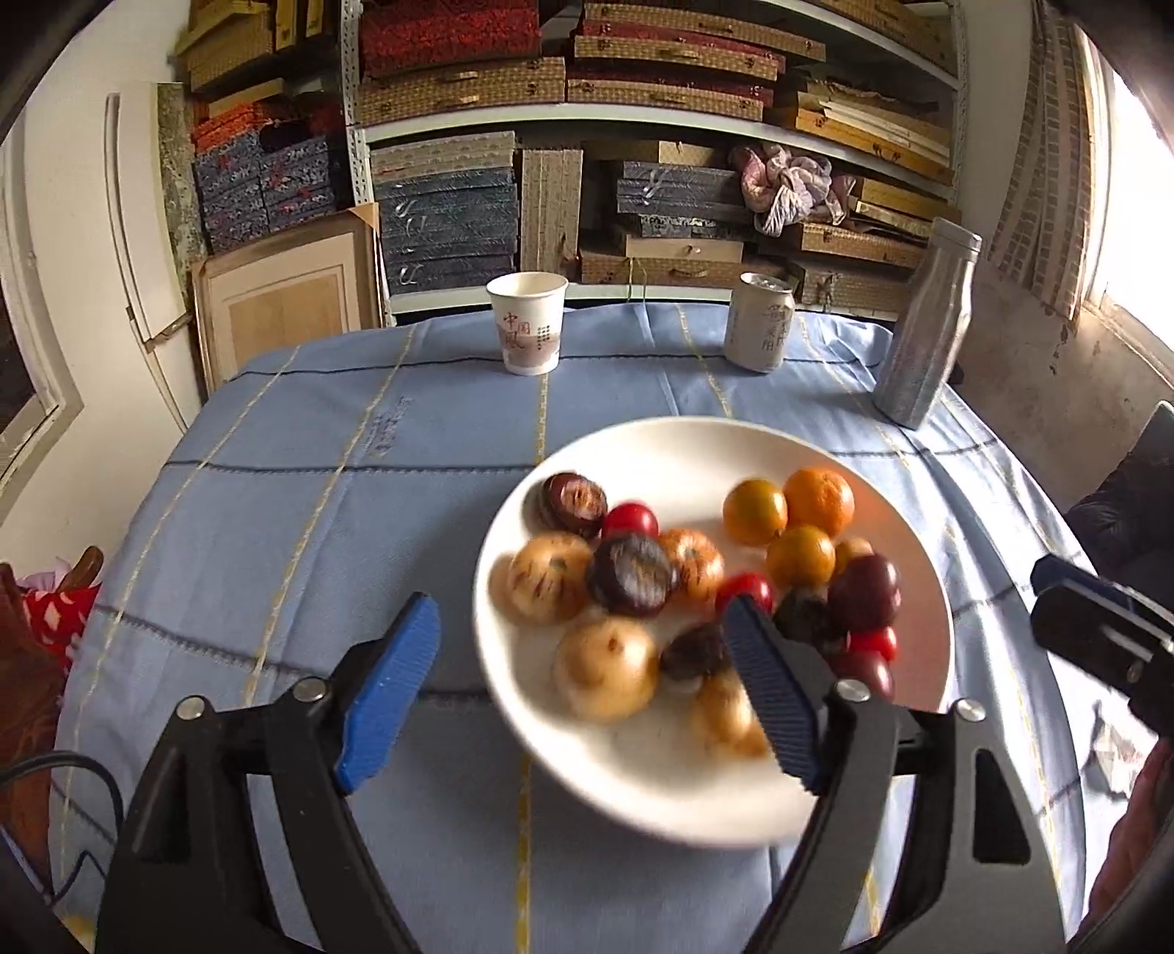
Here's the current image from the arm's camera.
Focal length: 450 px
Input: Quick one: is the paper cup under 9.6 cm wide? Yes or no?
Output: yes
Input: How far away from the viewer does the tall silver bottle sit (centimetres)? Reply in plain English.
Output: Along the camera's viewing axis, the tall silver bottle is 30.5 cm out.
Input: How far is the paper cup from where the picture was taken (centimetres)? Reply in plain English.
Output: From where the picture was taken, the paper cup is about 37.1 cm away.
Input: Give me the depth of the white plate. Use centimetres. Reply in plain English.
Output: Measured from the camera, the white plate is 15.6 cm away.
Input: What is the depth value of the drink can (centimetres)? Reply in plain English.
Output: The distance between the camera and the drink can comes out to 38.4 cm.
